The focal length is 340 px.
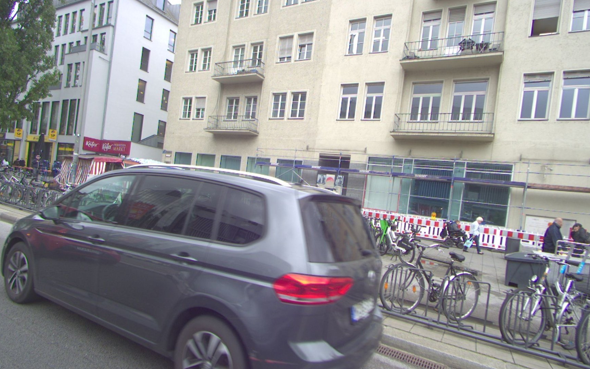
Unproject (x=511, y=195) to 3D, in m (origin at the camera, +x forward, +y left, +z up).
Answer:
(16.64, -10.54, -0.54)

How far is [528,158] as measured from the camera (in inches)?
652

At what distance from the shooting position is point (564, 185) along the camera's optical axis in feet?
51.8

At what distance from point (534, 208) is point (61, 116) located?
135ft

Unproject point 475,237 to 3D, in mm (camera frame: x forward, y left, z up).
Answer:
(14179, -7558, -2146)

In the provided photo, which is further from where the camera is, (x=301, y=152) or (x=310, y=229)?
(x=301, y=152)

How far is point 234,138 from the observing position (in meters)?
25.8

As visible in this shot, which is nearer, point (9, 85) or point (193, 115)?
point (9, 85)

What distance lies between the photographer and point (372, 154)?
20004 mm

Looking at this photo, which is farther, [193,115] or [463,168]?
[193,115]

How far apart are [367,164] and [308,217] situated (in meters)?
18.7

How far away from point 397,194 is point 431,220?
3353 millimetres

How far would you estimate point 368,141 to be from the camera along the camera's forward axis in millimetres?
20552

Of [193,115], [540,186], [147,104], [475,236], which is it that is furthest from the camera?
[147,104]

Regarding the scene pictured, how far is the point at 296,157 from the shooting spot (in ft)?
74.5

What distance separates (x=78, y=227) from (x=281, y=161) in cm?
1656

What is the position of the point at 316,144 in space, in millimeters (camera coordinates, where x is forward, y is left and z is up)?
(22254, -1421, 2469)

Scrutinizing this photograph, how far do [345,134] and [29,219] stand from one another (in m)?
16.8

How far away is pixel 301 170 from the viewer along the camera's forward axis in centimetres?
2290

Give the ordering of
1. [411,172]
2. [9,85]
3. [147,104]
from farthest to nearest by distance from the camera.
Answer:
[147,104] → [9,85] → [411,172]

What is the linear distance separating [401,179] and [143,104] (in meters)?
30.2

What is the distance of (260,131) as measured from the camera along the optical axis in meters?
24.6

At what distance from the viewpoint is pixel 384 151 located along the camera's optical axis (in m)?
20.0
